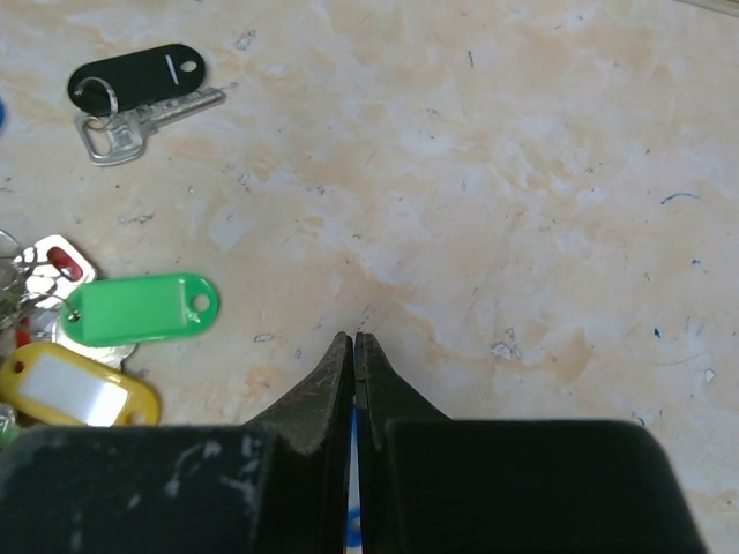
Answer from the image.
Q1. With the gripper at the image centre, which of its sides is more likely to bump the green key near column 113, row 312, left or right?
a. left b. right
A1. a

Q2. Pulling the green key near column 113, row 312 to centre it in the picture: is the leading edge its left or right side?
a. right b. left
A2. a

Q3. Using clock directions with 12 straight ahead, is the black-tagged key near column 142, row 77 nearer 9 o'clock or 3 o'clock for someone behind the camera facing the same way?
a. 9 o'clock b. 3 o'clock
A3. a

